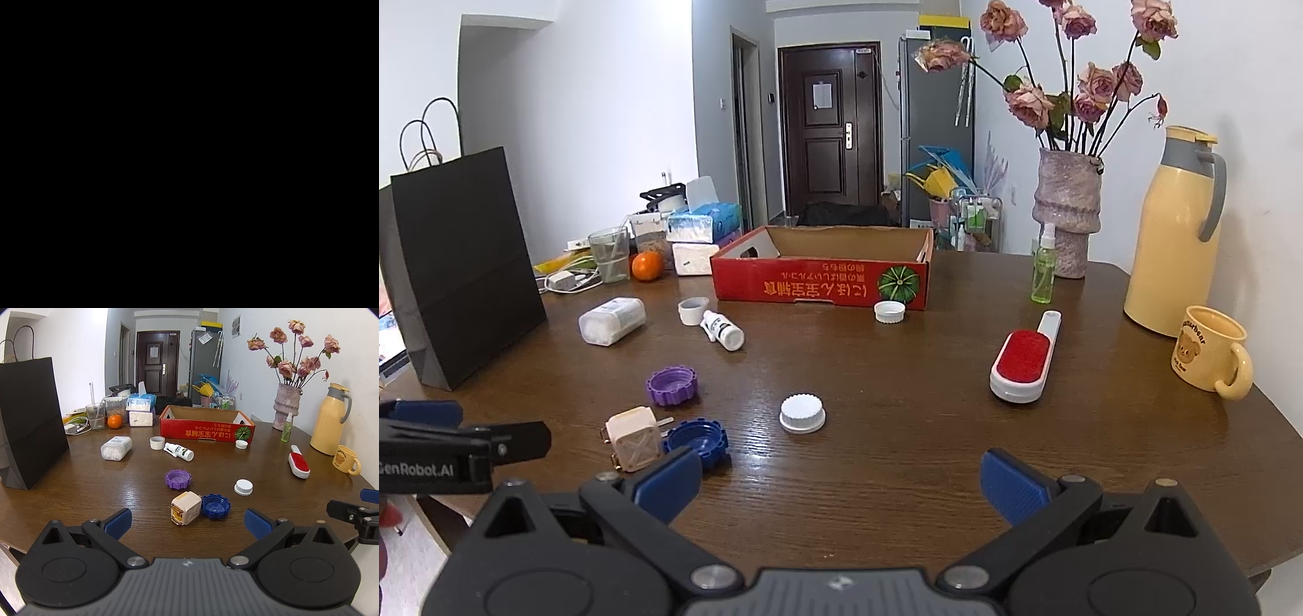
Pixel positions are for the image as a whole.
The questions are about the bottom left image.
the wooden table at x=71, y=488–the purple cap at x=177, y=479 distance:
9.8 in
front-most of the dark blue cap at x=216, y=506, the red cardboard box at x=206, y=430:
the dark blue cap
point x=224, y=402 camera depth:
81.9 in
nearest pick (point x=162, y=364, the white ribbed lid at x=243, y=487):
the white ribbed lid at x=243, y=487
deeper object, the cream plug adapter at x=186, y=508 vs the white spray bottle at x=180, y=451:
the white spray bottle
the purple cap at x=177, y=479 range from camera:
15.0 in
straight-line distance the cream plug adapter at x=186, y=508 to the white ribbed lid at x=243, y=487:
6.0 in
